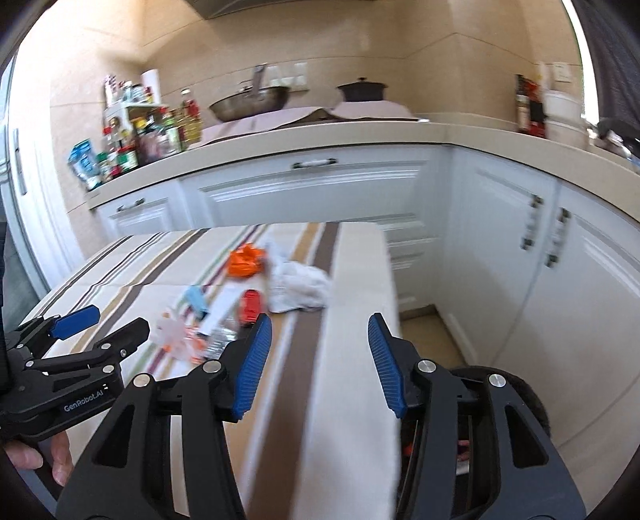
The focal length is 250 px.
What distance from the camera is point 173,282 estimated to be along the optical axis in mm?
324

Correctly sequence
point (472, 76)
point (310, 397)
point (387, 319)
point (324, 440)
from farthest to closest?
point (472, 76) → point (387, 319) → point (310, 397) → point (324, 440)

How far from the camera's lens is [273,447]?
12.9cm

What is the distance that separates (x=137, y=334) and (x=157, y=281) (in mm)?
243

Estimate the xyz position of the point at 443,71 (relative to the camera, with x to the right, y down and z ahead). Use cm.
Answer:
(45.3, -69.2, 63.0)

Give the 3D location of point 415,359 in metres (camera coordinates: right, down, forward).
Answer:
(0.036, 0.038, 0.084)

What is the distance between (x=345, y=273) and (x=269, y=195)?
1.432 ft

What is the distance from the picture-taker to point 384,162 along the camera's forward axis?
63.1 centimetres

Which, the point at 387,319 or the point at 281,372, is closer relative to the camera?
the point at 281,372

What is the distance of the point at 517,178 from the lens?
0.382 meters

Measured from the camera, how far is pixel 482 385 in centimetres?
6.5

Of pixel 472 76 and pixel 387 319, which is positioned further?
pixel 472 76

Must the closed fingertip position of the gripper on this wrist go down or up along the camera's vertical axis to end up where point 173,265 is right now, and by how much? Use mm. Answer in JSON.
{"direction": "up", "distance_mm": 25}

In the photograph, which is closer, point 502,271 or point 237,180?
point 502,271

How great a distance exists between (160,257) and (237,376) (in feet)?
1.447

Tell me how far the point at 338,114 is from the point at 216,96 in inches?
29.26

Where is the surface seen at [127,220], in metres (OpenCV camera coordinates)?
(-0.638, -0.125, 0.622)

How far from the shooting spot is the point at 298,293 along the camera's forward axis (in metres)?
0.242

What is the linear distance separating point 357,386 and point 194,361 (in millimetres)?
144

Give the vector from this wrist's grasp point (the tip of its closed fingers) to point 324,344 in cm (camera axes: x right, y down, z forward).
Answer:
(0.2, 3.9, 8.0)

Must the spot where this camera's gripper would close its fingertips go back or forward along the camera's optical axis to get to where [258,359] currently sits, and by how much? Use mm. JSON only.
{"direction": "back", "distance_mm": 30}

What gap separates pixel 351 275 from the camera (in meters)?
0.297

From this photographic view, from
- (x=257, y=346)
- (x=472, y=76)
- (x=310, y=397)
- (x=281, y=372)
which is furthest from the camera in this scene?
(x=472, y=76)

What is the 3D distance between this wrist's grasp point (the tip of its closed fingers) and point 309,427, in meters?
0.081

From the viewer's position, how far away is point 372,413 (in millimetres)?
146

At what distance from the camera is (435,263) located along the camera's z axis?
82.6cm

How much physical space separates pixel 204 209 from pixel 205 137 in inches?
10.29
